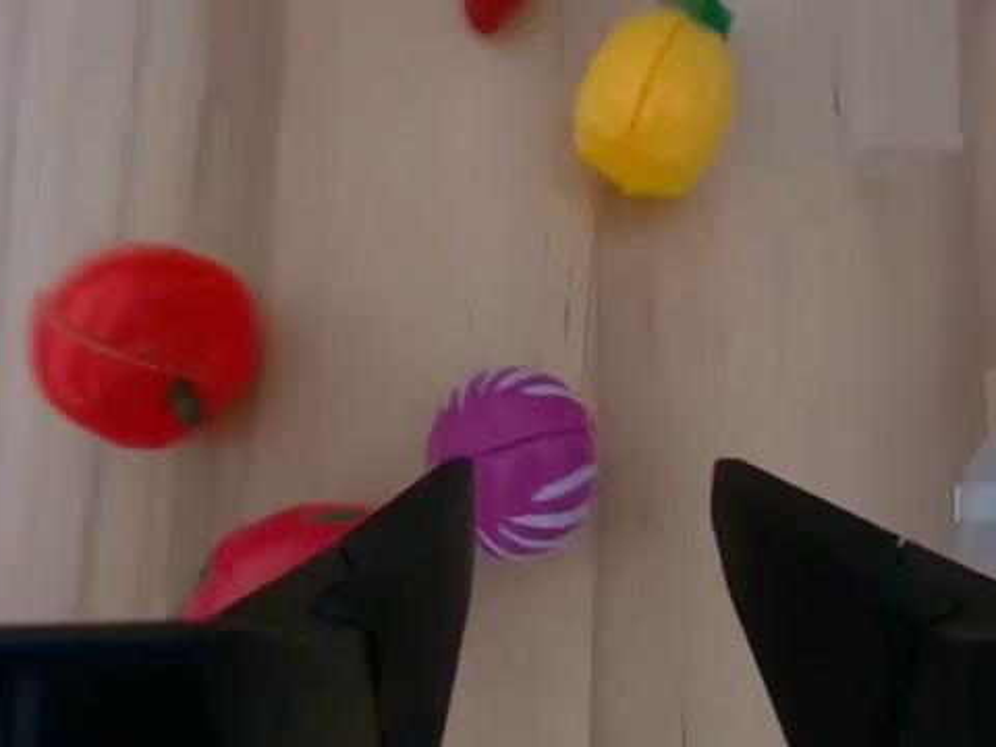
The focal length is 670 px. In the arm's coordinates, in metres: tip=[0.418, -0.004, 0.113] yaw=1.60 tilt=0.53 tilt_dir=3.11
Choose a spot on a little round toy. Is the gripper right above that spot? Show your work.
Little round toy: at (513, 457)
Where the gripper would land: (565, 499)
Gap right in the picture ≈ -0.014 m
Gap up in the picture ≈ 0.010 m
Picture right, in the arm's axes = (cos(yaw), sin(yaw)) = (cos(1.60), sin(1.60)) = (-0.029, 1.000)
Picture up, in the arm's axes = (-sin(yaw), cos(yaw)) = (-1.000, -0.029)
Move = gap right × picture right + gap up × picture up = -0.014 × (-0.029, 1.000) + 0.010 × (-1.000, -0.029) = (-0.010, -0.014) m
Goal = tip + move = (0.418, -0.004) + (-0.010, -0.014) = (0.408, -0.018) m
Length of the move = √((-0.010)² + (-0.014)²) = 0.017 m
Lined up (within 0.02 m)? 0.017 < 0.02, so yes
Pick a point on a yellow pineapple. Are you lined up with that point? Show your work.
Yellow pineapple: at (656, 98)
Where the gripper would land: (565, 499)
Gap right in the picture ≈ 0.027 m
Gap up in the picture ≈ 0.113 m
Picture right, in the arm's axes = (cos(yaw), sin(yaw)) = (cos(1.60), sin(1.60)) = (-0.029, 1.000)
Picture up, in the arm's axes = (-sin(yaw), cos(yaw)) = (-1.000, -0.029)
Move = gap right × picture right + gap up × picture up = 0.027 × (-0.029, 1.000) + 0.113 × (-1.000, -0.029) = (-0.114, 0.024) m
Goal = tip + move = (0.418, -0.004) + (-0.114, 0.024) = (0.304, 0.020) m
Length of the move = √((-0.114)² + 0.024²) = 0.116 m
Lined up (within 0.02 m)? 0.116 ≥ 0.02, so no
